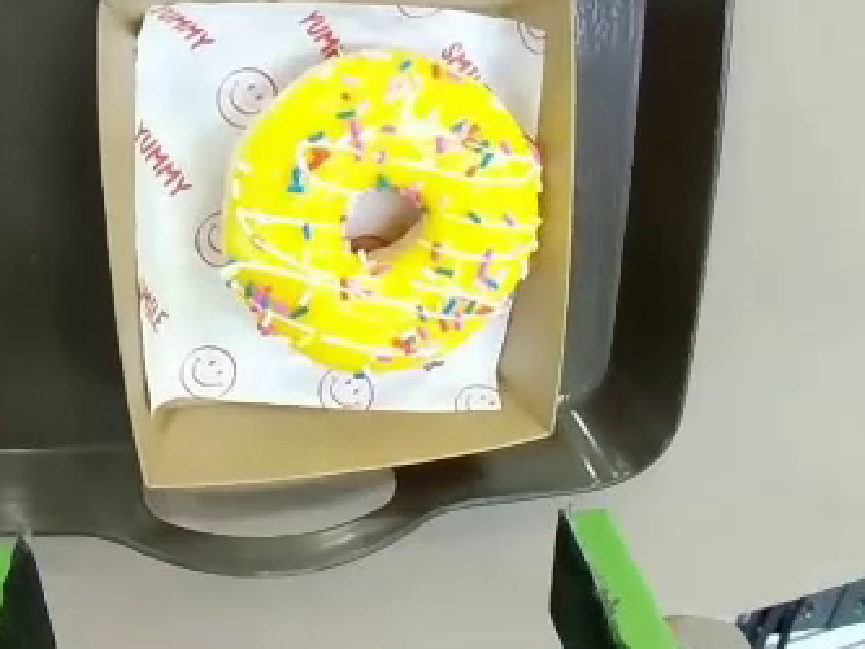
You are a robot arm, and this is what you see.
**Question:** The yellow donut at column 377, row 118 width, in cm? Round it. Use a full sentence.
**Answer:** The physical width of the yellow donut at column 377, row 118 comes out to 9 cm.

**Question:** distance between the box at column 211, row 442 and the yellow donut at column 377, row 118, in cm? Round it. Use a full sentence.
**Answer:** The 3D distance between the box at column 211, row 442 and the yellow donut at column 377, row 118 comes to 11 cm.

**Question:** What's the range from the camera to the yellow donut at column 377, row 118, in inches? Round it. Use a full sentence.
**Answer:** The distance from the camera to the yellow donut at column 377, row 118 is 10 in.

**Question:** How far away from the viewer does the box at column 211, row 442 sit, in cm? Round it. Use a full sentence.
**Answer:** The camera is separated from the box at column 211, row 442 by 29 cm.

